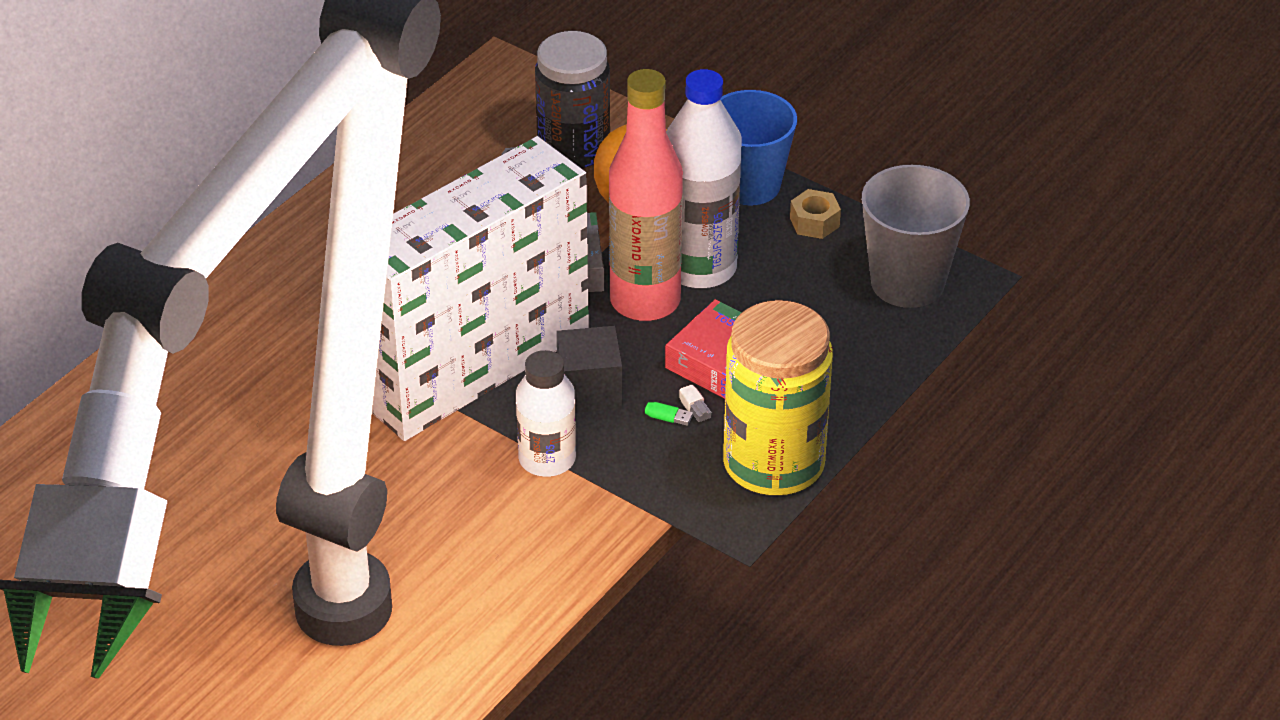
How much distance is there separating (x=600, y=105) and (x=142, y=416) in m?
0.773

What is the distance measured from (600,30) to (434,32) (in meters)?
1.976

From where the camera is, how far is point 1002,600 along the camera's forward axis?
3.015m

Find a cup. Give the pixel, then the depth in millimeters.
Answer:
(761,141), 2414 millimeters

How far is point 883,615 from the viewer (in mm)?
2999

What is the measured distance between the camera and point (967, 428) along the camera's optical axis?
10.528 feet

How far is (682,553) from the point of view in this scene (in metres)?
3.065

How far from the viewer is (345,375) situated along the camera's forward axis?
74.73 inches

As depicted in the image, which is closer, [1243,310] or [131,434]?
[131,434]

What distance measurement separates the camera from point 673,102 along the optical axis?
11.982 feet

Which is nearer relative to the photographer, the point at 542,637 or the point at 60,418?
the point at 542,637

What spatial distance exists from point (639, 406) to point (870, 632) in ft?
2.789

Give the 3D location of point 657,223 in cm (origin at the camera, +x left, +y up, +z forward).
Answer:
(-1.4, 11.1, 221.4)

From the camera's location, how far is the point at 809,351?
6.733 ft

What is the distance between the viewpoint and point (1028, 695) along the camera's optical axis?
9.575 feet

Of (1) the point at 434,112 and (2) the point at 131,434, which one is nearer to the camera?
(2) the point at 131,434

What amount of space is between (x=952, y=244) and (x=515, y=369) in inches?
14.82

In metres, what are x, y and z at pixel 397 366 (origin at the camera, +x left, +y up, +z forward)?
(0.189, -0.005, 2.125)
